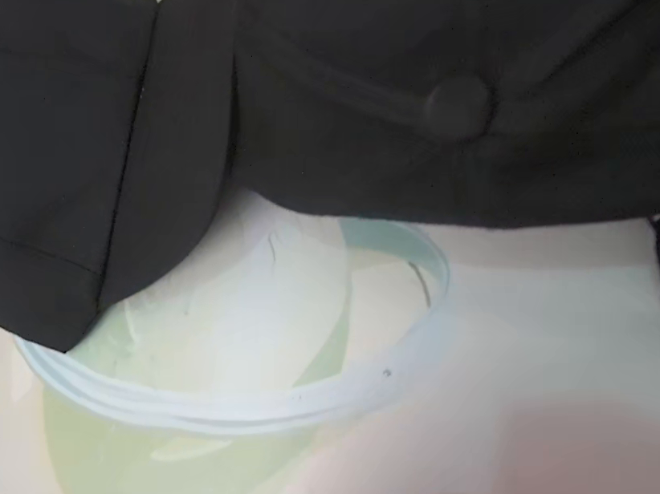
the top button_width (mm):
16
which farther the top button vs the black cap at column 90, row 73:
black cap
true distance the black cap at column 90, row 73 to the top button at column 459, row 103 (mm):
187
